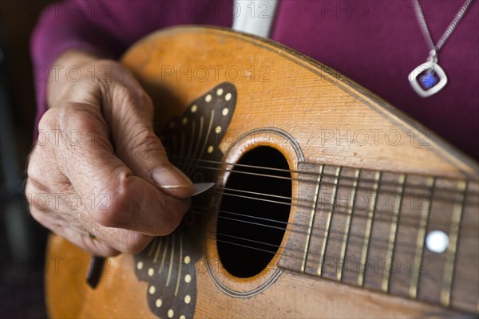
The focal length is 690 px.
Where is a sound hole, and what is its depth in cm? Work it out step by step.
Pixel: (253, 212)
Endpoints: (239, 276), (267, 147)
Size in the image = √((267 − 239)² + (276 − 147)²) = 132 px
Real size ≈ 6.9 cm
Depth = focal length × real size / size in the image = 690 × 6.9 / 132 = 36.1 cm
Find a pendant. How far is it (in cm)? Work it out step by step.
Pixel: (428, 79)
Endpoints: (411, 85), (444, 72)
Size in the image = √((444 − 411)² + (85 − 72)²) = 35 px
Real size ≈ 1.8 cm
Depth = focal length × real size / size in the image = 690 × 1.8 / 35 = 35.5 cm
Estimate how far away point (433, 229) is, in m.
0.273
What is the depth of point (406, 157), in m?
0.284
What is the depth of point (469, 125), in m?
0.331
